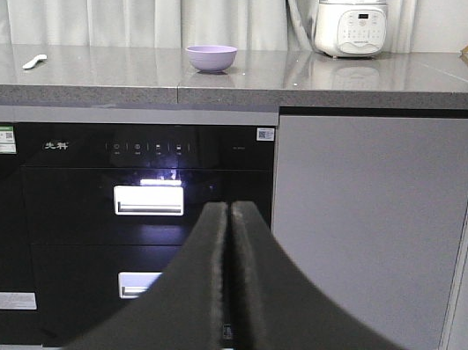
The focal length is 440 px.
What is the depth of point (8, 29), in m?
1.575
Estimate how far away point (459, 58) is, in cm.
144.2
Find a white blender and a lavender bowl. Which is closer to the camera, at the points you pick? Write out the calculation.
White blender: at (352, 6), depth ~ 134.1 cm
Lavender bowl: at (206, 57), depth ~ 108.0 cm
Compare the depths: 108.0 < 134.1
Answer: lavender bowl
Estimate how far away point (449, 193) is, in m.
1.048
